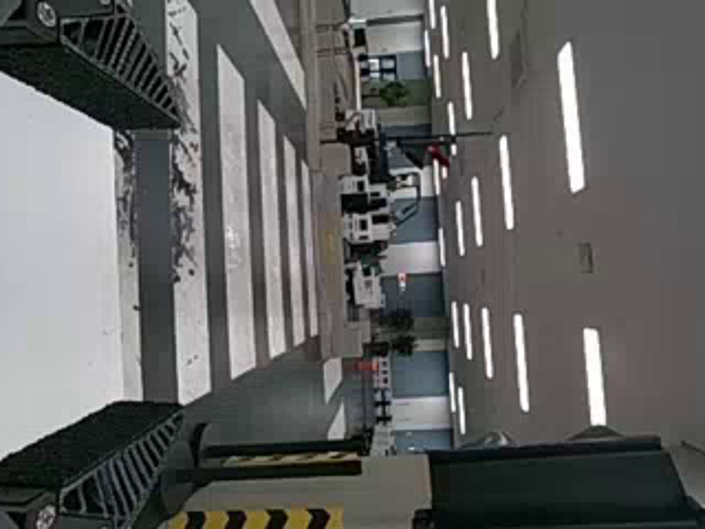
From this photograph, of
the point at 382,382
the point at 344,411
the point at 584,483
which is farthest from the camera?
the point at 382,382

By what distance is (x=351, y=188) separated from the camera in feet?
30.052

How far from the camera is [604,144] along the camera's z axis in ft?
11.456

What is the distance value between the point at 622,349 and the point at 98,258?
11.970ft

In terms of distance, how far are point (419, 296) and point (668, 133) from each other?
10.999 m

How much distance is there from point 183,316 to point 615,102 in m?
3.145

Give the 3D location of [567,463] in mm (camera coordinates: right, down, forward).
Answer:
(644, 599, 1420)

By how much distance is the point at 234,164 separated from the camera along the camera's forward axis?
11.259 ft

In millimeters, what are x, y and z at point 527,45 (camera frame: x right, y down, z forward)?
(1890, -2369, 5098)

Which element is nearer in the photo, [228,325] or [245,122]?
[228,325]

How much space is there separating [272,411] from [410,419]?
10.455m

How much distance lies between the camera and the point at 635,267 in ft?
10.353

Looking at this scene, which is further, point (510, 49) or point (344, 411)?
point (344, 411)

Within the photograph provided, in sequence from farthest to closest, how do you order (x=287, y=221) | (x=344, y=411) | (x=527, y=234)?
(x=344, y=411) > (x=527, y=234) > (x=287, y=221)

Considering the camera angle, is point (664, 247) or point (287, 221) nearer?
point (664, 247)

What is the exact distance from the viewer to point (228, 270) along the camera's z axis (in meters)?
3.163

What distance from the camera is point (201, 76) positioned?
2.907 metres

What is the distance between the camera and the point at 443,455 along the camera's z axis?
1.497m

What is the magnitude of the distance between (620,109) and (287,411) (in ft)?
12.109

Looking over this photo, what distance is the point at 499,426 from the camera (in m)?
7.803

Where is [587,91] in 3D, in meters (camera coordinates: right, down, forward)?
(1.855, -1.369, 3.728)

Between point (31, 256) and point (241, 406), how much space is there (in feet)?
9.809

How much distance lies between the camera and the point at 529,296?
18.774 feet
